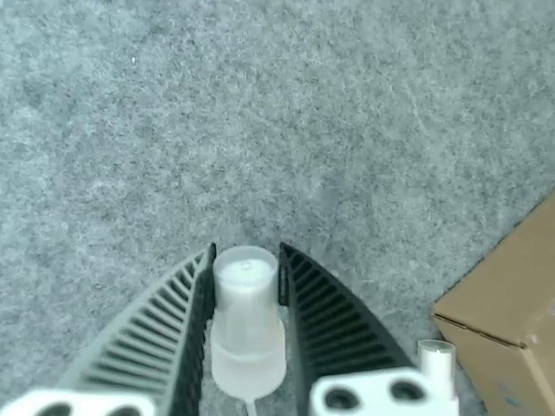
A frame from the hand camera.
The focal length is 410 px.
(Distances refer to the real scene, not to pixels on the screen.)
- Checking: how far is pixel (456, 343) from pixel (346, 307)?
- Best guess: 0.153 metres.
- Estimate the real-world distance between pixel (420, 235) and pixel (262, 213).
- Best guess: 0.091 metres.
- Find the distance between pixel (36, 228) and the camera.
- I'd estimate 0.175 metres.
- distance camera pixel (456, 343)
- Maybe 0.226 metres.
- Does pixel (90, 175) fall at a range of less than 0.08 metres from the camera? (Y/N)
- N
- Depth reading at pixel (531, 53)?
- Roughly 0.272 metres from the viewpoint.
- Work out how far pixel (420, 235) is from the camera's viewpoint.
- Depth: 0.228 metres.
